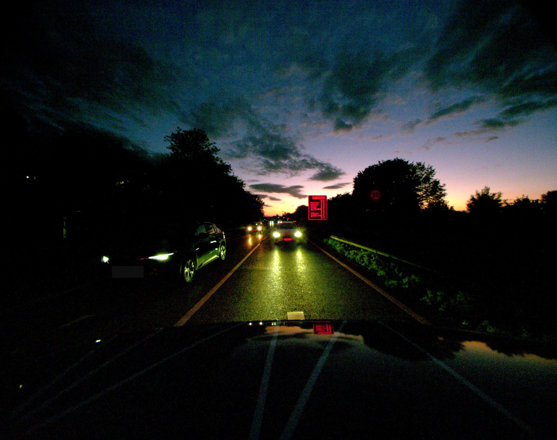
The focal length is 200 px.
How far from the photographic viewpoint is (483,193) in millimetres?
28614

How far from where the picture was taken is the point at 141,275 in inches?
159

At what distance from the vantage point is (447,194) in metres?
27.0

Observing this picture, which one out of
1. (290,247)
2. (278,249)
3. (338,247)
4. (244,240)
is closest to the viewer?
(338,247)

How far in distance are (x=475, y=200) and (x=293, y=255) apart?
117 ft

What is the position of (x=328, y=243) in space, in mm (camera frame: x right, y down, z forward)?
(2624, 1152, 10405)

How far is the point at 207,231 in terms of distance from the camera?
692 centimetres

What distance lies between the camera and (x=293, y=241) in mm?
12525

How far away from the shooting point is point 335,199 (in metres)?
60.9

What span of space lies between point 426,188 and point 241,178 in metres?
47.5

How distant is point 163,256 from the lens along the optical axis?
14.6ft

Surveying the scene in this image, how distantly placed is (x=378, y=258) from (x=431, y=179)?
29.9m

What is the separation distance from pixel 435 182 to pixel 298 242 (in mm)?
27559

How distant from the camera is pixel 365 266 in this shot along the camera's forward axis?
5833 mm

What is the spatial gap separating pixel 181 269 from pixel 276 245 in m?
8.90

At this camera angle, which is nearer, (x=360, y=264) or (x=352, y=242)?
(x=360, y=264)

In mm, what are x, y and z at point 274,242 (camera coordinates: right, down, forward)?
(-413, 1545, 14886)

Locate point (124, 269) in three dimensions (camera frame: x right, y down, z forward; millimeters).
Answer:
(-3217, 982, 4045)

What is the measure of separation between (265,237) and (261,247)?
7.62m

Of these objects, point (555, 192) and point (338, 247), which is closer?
point (338, 247)

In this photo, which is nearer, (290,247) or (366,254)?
(366,254)

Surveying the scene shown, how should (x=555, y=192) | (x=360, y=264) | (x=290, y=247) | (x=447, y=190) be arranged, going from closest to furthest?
(x=360, y=264)
(x=290, y=247)
(x=447, y=190)
(x=555, y=192)

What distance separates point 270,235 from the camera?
21609 millimetres
